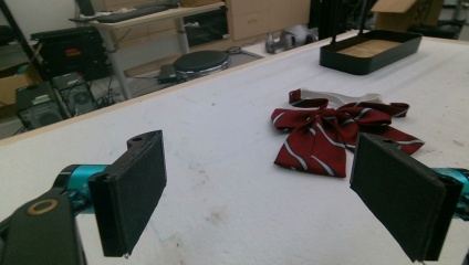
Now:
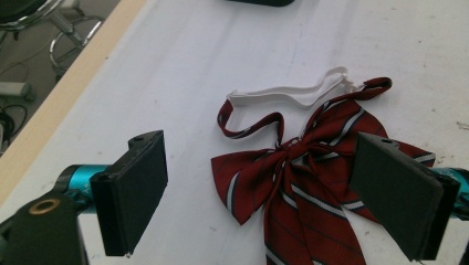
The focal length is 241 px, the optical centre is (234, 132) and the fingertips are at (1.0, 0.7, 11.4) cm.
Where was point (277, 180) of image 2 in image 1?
[309, 120]
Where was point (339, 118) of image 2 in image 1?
[363, 107]
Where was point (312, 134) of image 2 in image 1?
[342, 108]
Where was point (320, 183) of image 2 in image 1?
[336, 131]
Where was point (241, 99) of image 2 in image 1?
[308, 92]
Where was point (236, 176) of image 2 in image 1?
[285, 112]
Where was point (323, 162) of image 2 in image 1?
[343, 125]
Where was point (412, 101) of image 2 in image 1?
[424, 124]
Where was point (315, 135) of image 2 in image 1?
[344, 109]
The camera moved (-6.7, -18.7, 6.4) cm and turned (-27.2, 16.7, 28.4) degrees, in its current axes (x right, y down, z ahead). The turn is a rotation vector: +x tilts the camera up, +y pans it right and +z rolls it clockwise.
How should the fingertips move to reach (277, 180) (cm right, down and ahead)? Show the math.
In image 1: (309, 120)
Lens distortion: small
Corrected for the turn = (309, 120) rotated by (27.2, -16.7, -28.4) degrees = (197, -23)
Parallax in y = -23 - 180 = -203 px
Pixels from centre = -23 - 132 = -155 px
Depth = (focal length * move down - pixels from centre * move ahead) / parallax = (241 * (-18.7) - (-155) * 6.4) / (-203) = (-4506.7 - (-992)) / (-203) = -3514.7 / (-203) = 17.3 cm
Right of the camera = (x - centre x) * depth / focal length = (277 - 234) * 17.3 / 241 = 3.1 cm
Down from the camera = (y - centre y) * depth / focal length = (180 - 132) * 17.3 / 241 = 3.4 cm
Offset = (right, down, depth) - fingertips = (3.1, 3.4, 17.3) - (1.0, 0.7, 11.4) = (2.1, 2.7, 5.9) cm
Would the fingertips close on that exact spot? no
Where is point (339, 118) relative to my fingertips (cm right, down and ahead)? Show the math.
In image 1: (363, 107)
Lens distortion: small
Corrected for the turn = (363, 107) rotated by (27.2, -16.7, -28.4) degrees = (243, -65)
Parallax in y = -65 - 118 = -183 px
Pixels from centre = -65 - 132 = -197 px
Depth = (focal length * move down - pixels from centre * move ahead) / parallax = (241 * (-18.7) - (-197) * 6.4) / (-183) = (-4506.7 - (-1260.8)) / (-183) = -3245.9 / (-183) = 17.7 cm
Right of the camera = (x - centre x) * depth / focal length = (339 - 234) * 17.7 / 241 = 7.7 cm
Down from the camera = (y - centre y) * depth / focal length = (118 - 132) * 17.7 / 241 = -1.0 cm
Offset = (right, down, depth) - fingertips = (7.7, -1.0, 17.7) - (1.0, 0.7, 11.4) = (6.7, -1.7, 6.3) cm
Would the fingertips close on that exact spot? no
